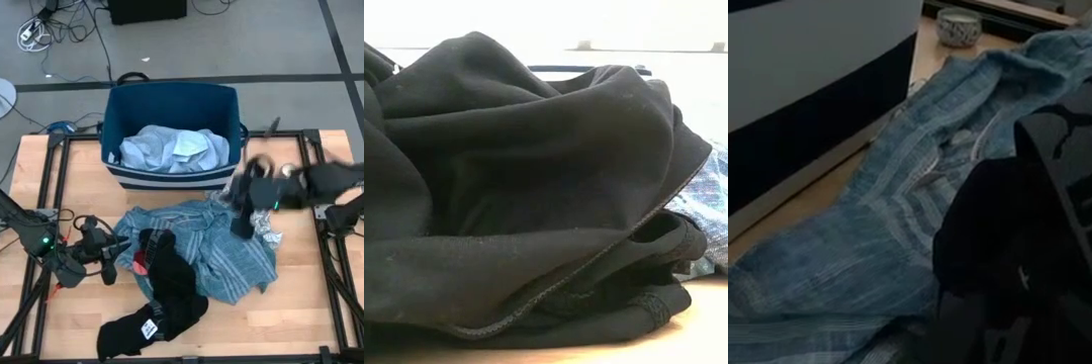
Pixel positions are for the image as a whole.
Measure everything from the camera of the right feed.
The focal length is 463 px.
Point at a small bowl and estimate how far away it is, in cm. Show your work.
Location: (958, 27)
Endpoints: (937, 27), (981, 27)
Apparent size = 981 - 937 = 44 px
True size ~ 5.8 cm
Depth = focal length * true size / apparent size = 463 * 5.8 / 44 = 61.0 cm
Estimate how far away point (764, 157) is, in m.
0.283
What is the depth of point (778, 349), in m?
0.176
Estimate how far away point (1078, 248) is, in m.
0.145
